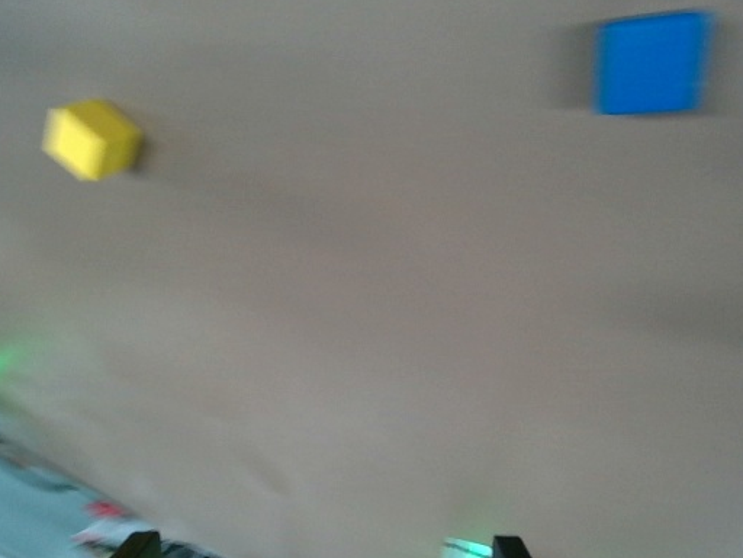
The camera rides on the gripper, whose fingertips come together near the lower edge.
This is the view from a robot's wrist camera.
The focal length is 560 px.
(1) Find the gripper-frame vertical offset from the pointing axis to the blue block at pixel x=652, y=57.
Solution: up by 20.1 centimetres
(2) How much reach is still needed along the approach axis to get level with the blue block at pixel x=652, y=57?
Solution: 16.8 centimetres
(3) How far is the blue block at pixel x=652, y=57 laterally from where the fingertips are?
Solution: right by 16.9 centimetres
